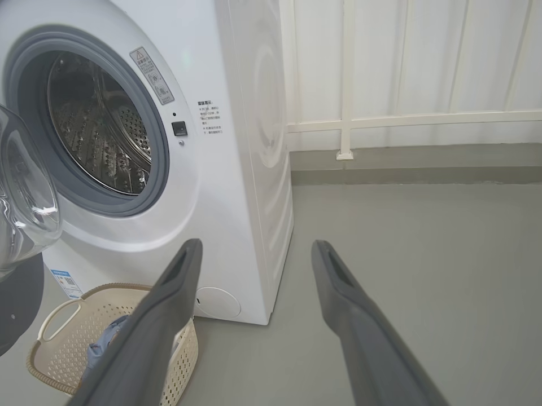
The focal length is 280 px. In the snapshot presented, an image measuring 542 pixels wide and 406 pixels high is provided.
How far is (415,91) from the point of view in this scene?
1206mm

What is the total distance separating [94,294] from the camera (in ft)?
1.957

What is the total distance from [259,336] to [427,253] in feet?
1.774

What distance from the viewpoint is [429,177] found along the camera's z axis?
1178mm

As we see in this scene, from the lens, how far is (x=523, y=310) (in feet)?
2.051

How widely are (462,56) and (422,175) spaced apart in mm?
446

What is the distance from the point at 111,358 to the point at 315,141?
142.3 cm

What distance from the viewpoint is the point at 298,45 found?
1210 millimetres

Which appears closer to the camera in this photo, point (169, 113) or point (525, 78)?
point (169, 113)

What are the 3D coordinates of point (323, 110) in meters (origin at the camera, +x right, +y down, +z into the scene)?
(0.232, -0.413, 1.302)

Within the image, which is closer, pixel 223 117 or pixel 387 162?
pixel 223 117

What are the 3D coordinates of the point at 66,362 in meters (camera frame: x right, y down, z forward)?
(-0.433, 0.337, 0.518)

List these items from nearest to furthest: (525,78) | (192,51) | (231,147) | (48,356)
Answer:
(192,51)
(231,147)
(48,356)
(525,78)

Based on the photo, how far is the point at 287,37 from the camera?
1204 mm

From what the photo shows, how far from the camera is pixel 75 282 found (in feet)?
2.267

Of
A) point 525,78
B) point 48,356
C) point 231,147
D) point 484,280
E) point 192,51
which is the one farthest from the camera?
point 525,78

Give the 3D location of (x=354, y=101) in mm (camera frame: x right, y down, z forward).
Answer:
(360, -443, 1275)

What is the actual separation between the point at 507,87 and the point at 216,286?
1300 millimetres

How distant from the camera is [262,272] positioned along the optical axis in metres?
0.564

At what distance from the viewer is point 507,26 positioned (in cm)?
103.6

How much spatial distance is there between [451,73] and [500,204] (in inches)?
21.08

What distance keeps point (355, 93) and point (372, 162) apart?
0.307 metres
